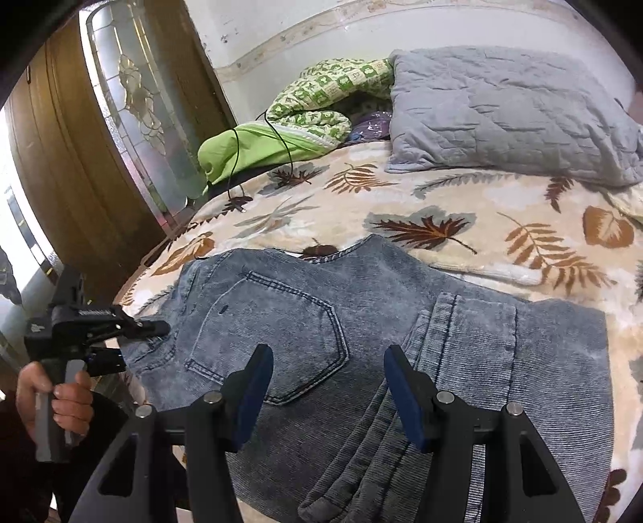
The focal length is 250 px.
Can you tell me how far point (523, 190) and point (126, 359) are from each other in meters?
0.617

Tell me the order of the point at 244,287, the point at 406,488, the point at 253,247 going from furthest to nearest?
the point at 253,247 > the point at 244,287 > the point at 406,488

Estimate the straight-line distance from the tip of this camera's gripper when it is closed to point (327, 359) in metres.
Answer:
0.054

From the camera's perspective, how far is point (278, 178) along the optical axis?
570 millimetres

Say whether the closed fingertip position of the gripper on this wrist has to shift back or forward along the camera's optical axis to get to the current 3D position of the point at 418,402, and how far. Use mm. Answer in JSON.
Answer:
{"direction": "back", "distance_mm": 55}

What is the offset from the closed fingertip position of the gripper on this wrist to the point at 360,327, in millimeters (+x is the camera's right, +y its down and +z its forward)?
(27, -2, 66)

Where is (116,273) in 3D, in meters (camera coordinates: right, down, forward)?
(-0.798, -0.040, 0.692)

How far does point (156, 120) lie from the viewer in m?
0.687

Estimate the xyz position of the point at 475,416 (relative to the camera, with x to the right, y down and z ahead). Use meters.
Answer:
(0.052, 0.046, 0.065)

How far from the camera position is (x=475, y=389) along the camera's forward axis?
0.128 m

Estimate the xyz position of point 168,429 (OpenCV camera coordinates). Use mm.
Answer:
(-53, 49, 60)

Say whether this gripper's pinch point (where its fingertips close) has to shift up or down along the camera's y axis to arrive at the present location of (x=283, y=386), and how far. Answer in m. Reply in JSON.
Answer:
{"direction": "down", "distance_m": 0.039}

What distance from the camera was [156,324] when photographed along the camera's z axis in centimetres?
22.7

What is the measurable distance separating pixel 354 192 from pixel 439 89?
1.028ft

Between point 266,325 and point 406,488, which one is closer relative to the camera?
point 406,488

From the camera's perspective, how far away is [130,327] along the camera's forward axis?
0.642 feet

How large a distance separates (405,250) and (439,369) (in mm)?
136

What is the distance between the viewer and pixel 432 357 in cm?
15.7

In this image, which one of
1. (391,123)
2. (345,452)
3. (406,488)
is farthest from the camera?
(391,123)

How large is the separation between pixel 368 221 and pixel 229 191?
0.391 metres

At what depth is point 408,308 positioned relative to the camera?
0.639 feet

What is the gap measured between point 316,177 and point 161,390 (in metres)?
0.520

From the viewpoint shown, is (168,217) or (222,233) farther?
(168,217)

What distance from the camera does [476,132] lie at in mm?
319

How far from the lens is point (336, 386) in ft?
0.532

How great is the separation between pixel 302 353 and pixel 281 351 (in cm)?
1.7

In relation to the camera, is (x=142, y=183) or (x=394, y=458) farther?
(x=142, y=183)
